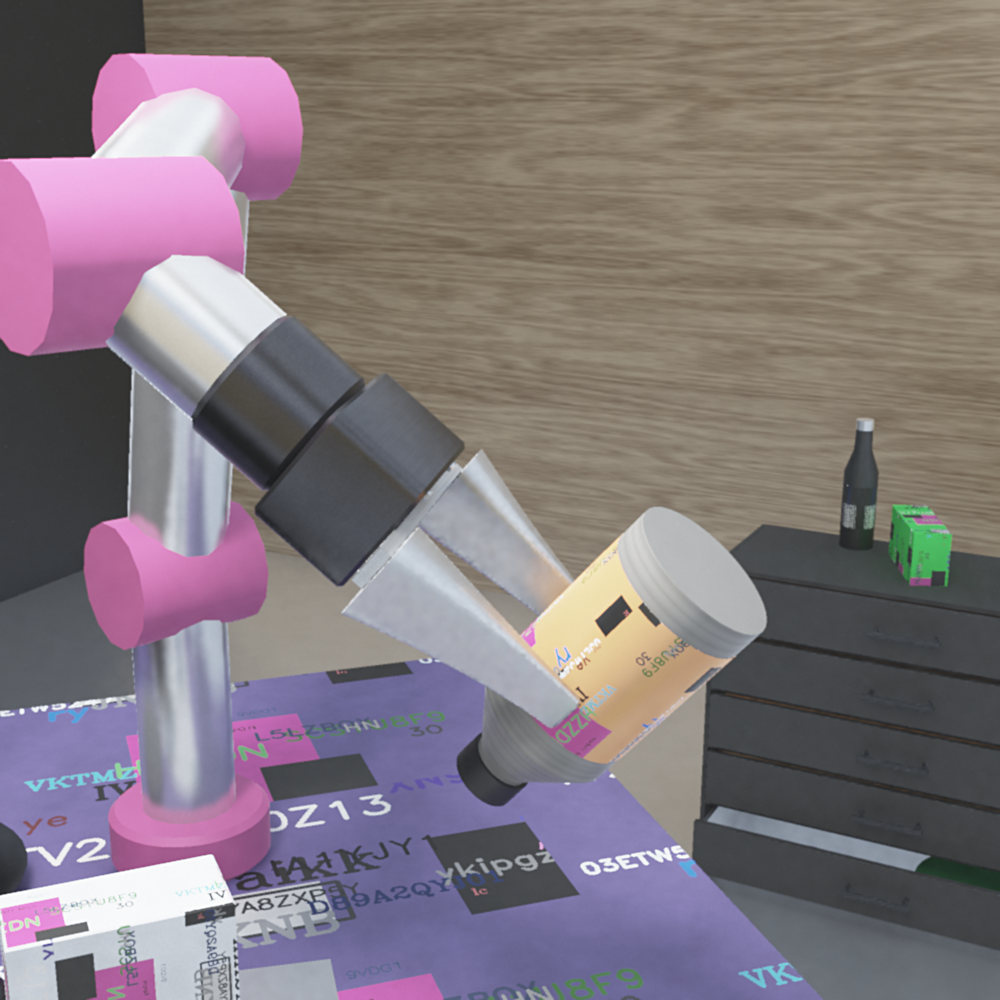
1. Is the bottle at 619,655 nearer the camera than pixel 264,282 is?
Yep
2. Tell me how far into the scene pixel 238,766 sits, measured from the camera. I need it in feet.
3.3 ft
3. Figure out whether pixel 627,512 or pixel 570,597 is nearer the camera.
Pixel 570,597
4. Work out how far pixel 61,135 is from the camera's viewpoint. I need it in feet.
12.7 ft
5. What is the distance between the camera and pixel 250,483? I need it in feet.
14.1 ft
